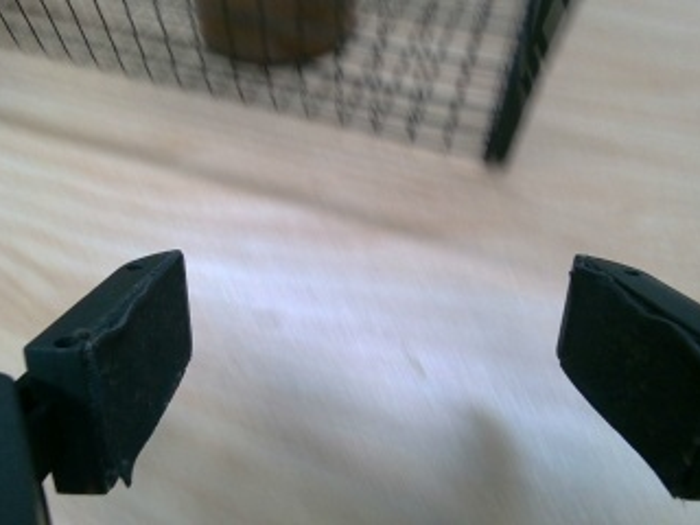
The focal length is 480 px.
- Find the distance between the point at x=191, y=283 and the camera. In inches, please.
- 5.5 inches
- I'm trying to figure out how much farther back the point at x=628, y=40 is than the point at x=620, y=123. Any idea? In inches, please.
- 1.2 inches
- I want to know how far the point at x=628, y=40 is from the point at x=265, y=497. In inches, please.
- 9.0 inches
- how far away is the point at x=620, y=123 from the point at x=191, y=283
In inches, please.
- 6.4 inches
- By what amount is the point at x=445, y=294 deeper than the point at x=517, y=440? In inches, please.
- 0.8 inches
